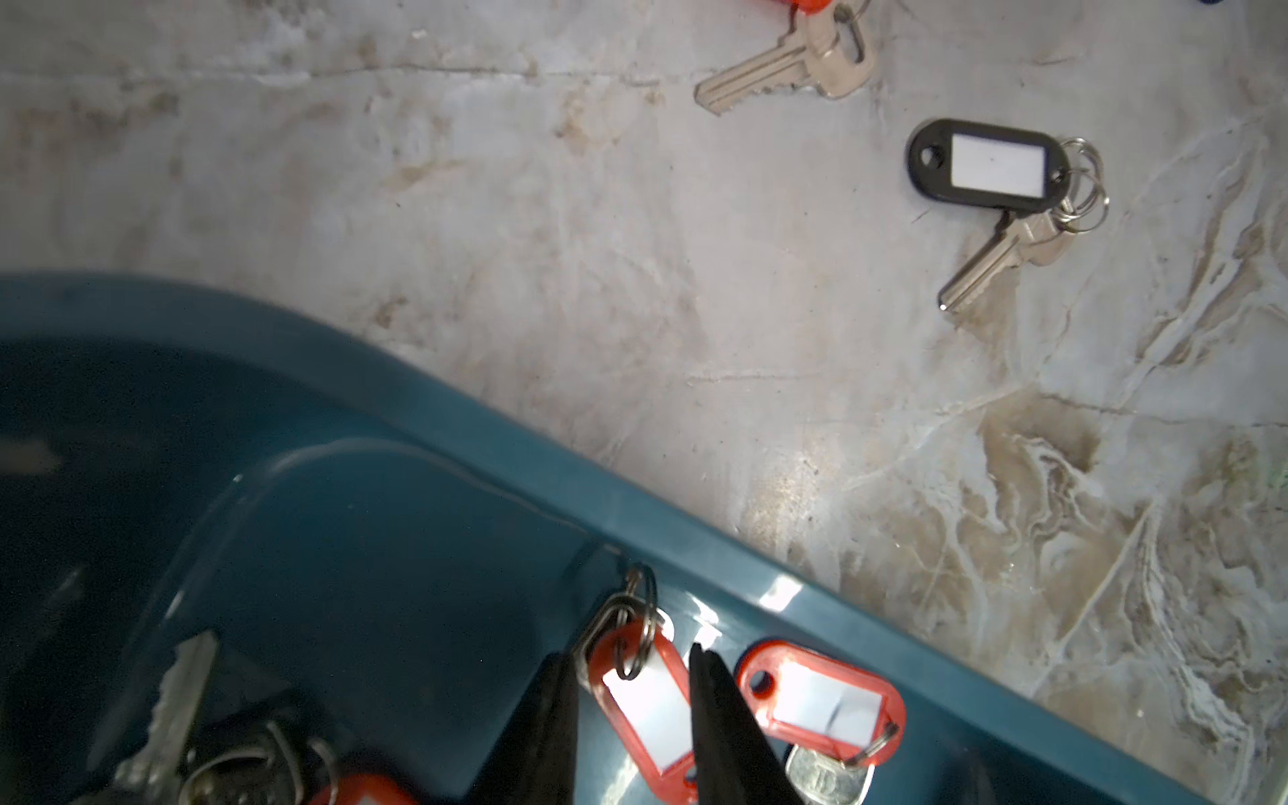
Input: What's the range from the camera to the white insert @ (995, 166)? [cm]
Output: 12.7
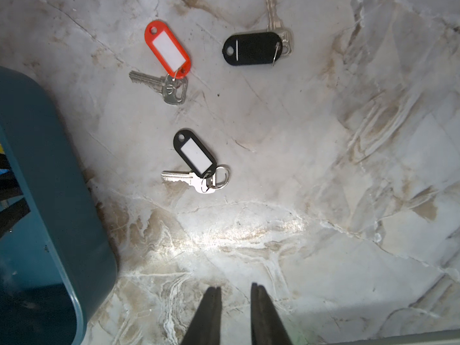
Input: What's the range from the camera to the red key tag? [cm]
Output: 18.4
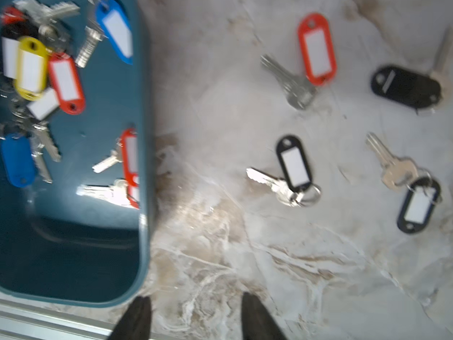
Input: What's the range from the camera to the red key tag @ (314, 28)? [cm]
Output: 18.3
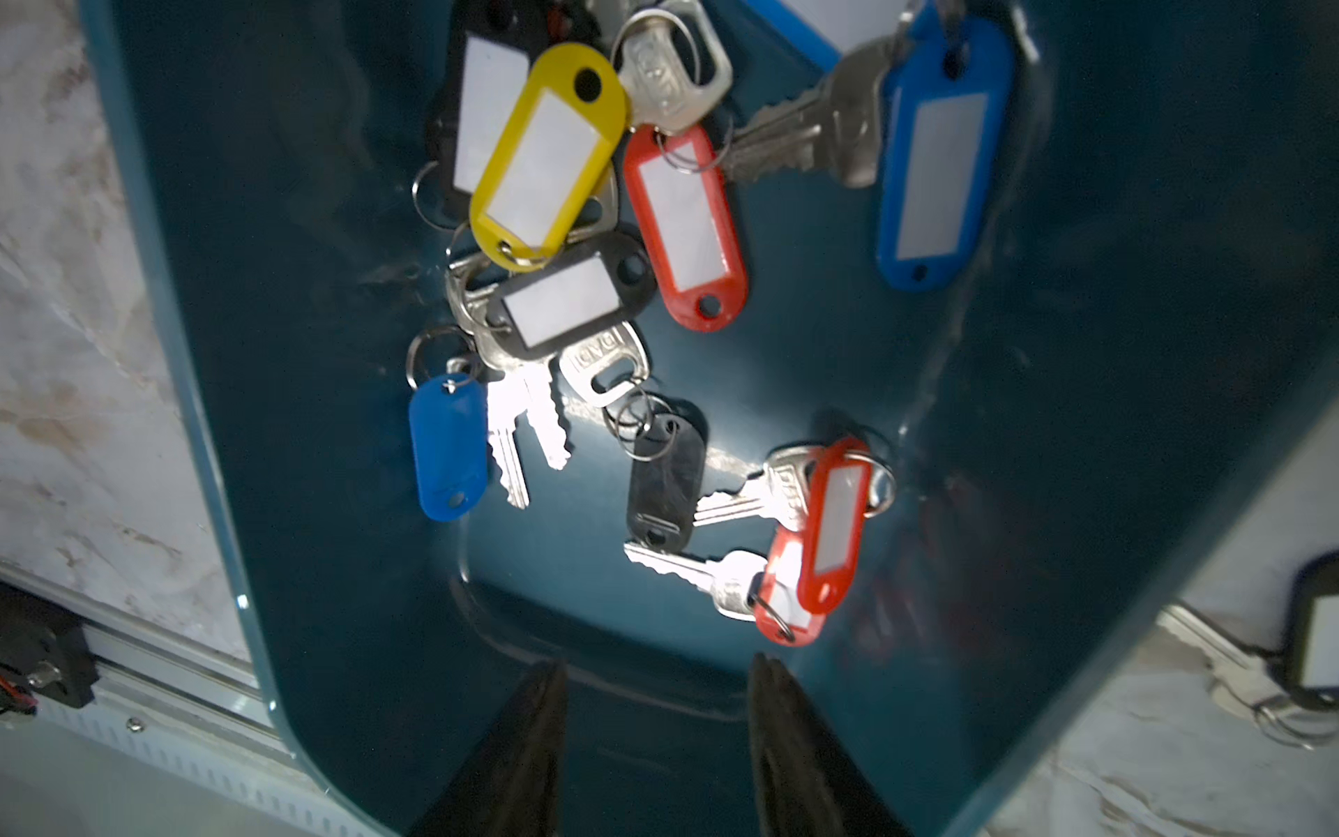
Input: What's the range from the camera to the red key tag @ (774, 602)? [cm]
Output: 15.2
